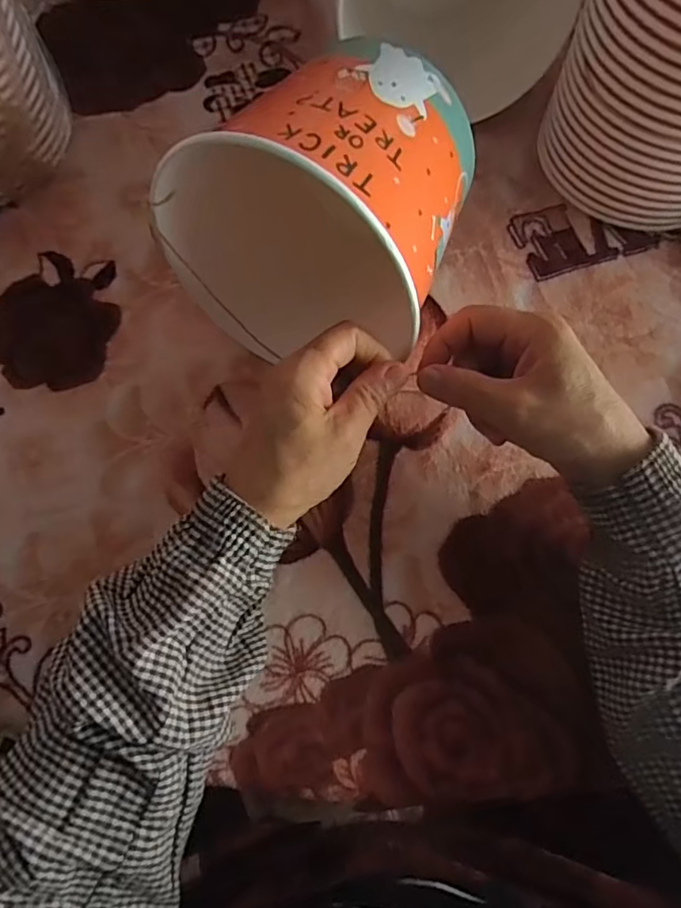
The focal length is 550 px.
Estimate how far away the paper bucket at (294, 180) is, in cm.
31.9
